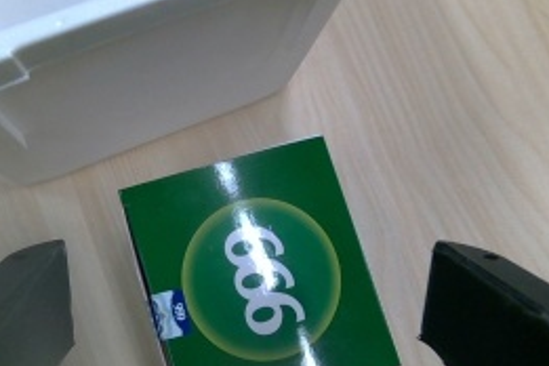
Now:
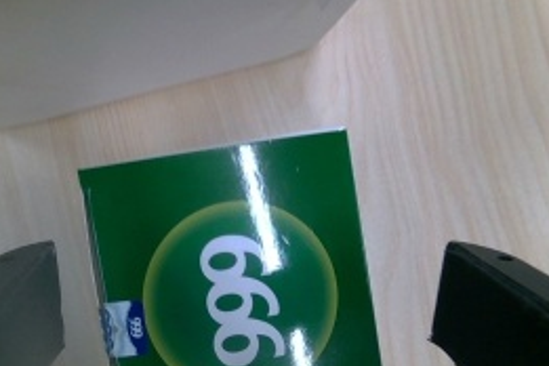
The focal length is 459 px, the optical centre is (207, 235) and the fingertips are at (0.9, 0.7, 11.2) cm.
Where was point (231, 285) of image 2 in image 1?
[253, 266]
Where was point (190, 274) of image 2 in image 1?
[218, 261]
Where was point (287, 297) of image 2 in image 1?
[299, 272]
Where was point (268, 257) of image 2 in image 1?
[280, 241]
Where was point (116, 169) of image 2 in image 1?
[148, 185]
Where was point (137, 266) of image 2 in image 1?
[174, 261]
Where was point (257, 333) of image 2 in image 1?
[280, 304]
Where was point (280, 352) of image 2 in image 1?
[301, 317]
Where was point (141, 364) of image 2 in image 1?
[187, 343]
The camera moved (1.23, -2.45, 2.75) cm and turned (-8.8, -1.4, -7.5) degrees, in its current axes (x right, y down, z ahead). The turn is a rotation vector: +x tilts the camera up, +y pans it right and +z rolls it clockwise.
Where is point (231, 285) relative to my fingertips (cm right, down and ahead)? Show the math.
Match in image 1: (253, 266)
Lens distortion: small
Without the rotation = (253, 266) rotated by (8.8, 1.4, 7.5) degrees = (265, 202)
Shift in y = 202 − 285 = -83 px
Pixels from centre = 202 − 235 = -33 px
Depth = (focal length × move down − pixels from centre × move ahead) / shift = (459 × (-2.45) − (-33) × 2.75) / (-83) = (-1124.55 − (-90.75)) / (-83) = -1033.8 / (-83) = 12.5 cm
Right of the camera = (x − centre x) × depth / focal length = (231 − 207) × 12.5 / 459 = 0.7 cm
Down from the camera = (y − centre y) × depth / focal length = (285 − 235) × 12.5 / 459 = 1.4 cm
Offset = (right, down, depth) − fingertips = (0.7, 1.4, 12.5) − (0.9, 0.7, 11.2) = (-0.2, 0.7, 1.3) cm
Between the fingers? maybe
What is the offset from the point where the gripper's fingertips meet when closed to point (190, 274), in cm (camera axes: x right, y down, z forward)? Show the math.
Match in image 1: (218, 261)
Lens distortion: small
Without the rotation = (218, 261) rotated by (8.8, 1.4, 7.5) degrees = (230, 192)
Shift in y = 192 − 274 = -82 px
Pixels from centre = 192 − 235 = -43 px
Depth = (focal length × move down − pixels from centre × move ahead) / shift = (459 × (-2.45) − (-43) × 2.75) / (-82) = (-1124.55 − (-118.25)) / (-82) = -1006.3 / (-82) = 12.3 cm
Right of the camera = (x − centre x) × depth / focal length = (190 − 207) × 12.3 / 459 = -0.5 cm
Down from the camera = (y − centre y) × depth / focal length = (274 − 235) × 12.3 / 459 = 1.0 cm
Offset = (right, down, depth) − fingertips = (-0.5, 1.0, 12.3) − (0.9, 0.7, 11.2) = (-1.4, 0.3, 1.1) cm
Between the fingers? maybe
